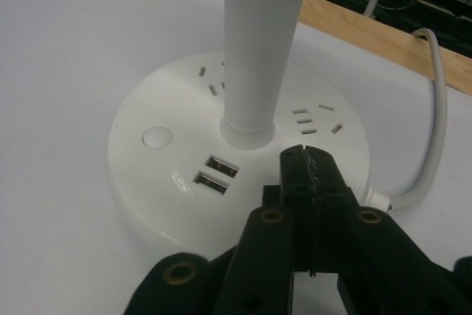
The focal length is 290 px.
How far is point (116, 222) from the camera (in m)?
0.125
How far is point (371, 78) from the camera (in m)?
0.213
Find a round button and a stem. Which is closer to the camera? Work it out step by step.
Round button: at (157, 137), depth ≈ 11.9 cm
Stem: at (256, 64), depth ≈ 7.6 cm
Compare the depths: 7.6 < 11.9
Closer to the camera: stem
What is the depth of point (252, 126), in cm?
11.5
